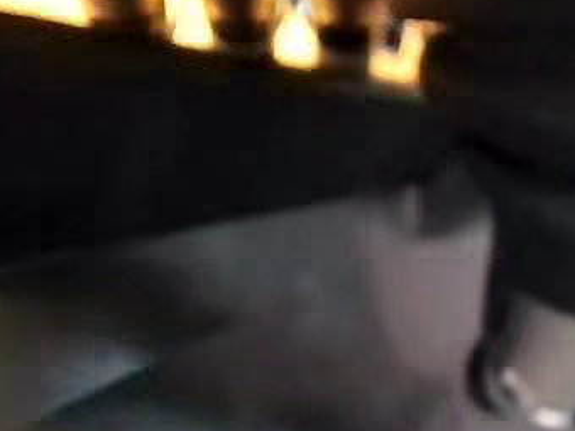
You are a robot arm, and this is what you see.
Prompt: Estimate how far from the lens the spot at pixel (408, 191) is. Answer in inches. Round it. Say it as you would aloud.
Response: six inches

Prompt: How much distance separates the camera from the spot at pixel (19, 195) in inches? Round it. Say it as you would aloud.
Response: three inches

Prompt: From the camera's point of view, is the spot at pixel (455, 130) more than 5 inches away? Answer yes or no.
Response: no

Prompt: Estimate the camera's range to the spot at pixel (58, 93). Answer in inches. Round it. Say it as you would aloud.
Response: three inches

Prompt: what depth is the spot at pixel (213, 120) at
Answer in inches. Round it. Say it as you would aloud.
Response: four inches

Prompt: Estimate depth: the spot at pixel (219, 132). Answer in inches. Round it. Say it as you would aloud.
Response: four inches

